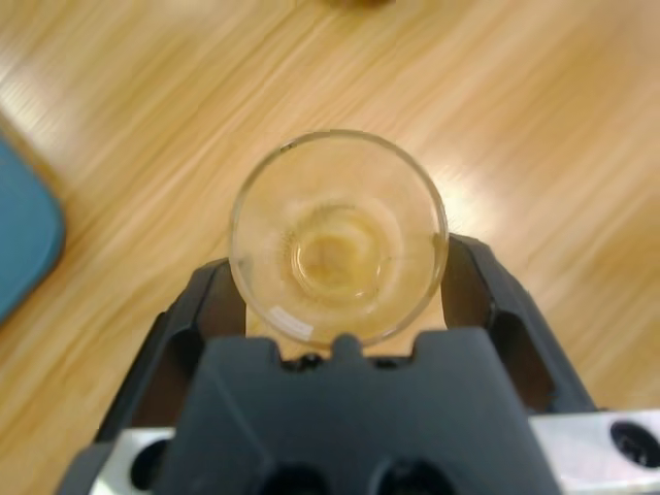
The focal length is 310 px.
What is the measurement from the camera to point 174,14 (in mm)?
176

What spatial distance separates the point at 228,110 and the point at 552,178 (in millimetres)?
201

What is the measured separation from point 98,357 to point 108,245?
6.8 centimetres

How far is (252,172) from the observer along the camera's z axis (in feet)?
0.588

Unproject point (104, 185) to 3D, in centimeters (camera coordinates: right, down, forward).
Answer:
(-13.7, -4.9, 17.9)

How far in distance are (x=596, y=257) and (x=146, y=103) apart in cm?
29.0

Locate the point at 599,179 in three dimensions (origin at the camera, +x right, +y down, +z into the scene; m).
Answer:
(0.165, -0.055, 0.190)

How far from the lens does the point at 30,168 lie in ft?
0.563

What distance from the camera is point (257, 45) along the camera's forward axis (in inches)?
7.06

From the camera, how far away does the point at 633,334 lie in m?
0.195

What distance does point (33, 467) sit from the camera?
7.24 inches

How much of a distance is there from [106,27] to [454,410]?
25.9 cm

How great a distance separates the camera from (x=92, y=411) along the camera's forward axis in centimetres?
18.4

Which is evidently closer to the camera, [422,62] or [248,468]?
[248,468]

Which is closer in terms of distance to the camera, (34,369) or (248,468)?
(248,468)

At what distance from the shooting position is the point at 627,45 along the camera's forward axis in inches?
7.37

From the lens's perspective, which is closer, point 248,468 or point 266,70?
point 248,468
